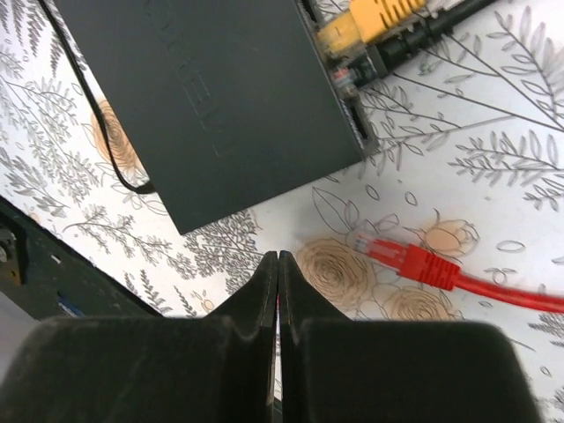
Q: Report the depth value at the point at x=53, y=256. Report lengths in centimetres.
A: Roughly 29.3cm
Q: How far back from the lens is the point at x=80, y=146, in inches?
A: Roughly 8.6in
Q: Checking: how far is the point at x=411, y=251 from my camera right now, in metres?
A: Roughly 0.142m
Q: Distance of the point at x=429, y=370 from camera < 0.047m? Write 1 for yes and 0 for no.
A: 1
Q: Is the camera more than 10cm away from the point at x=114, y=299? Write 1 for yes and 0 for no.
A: 1
